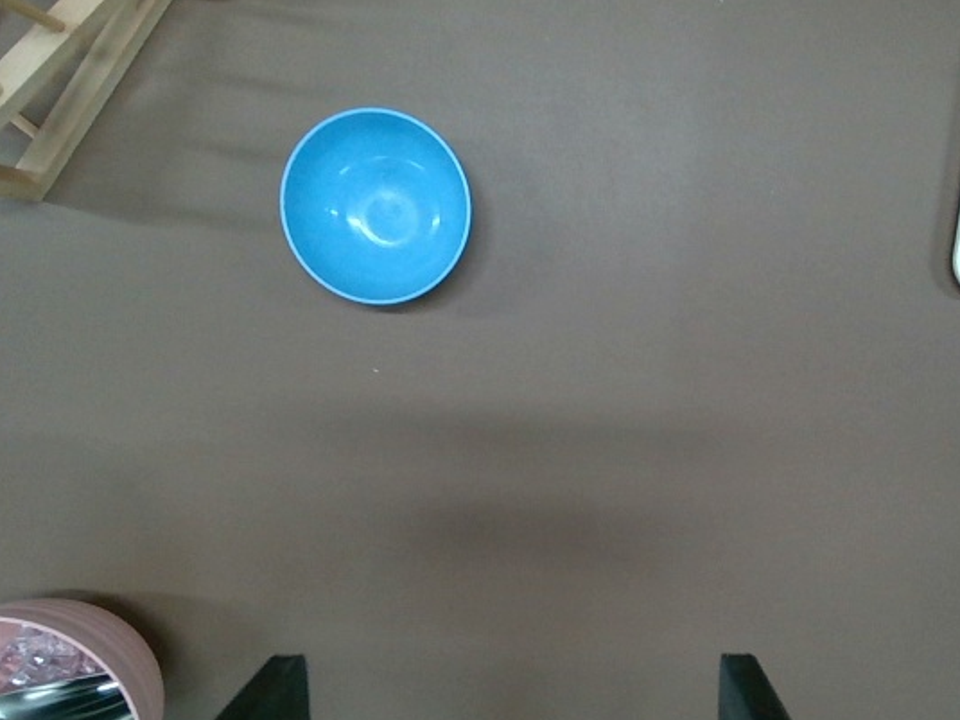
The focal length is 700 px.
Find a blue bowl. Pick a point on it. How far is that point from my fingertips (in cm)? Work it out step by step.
Where the fingertips would meet: pixel (516, 669), depth ≈ 16.4 cm
Blue bowl: pixel (372, 191), depth ≈ 52.6 cm
Forward = object depth − fingertip depth = 52.6 − 16.4 = 36.2 cm
Right of the fingertips ≈ -13.2 cm
Down from the fingertips ≈ -22.5 cm
Distance = √(forward² + right² + down²) = √(36.2² + (-13.2)² + (-22.5)²) = 44.6 cm
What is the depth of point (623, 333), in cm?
56.3
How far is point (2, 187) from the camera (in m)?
0.500
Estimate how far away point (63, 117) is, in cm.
50.9
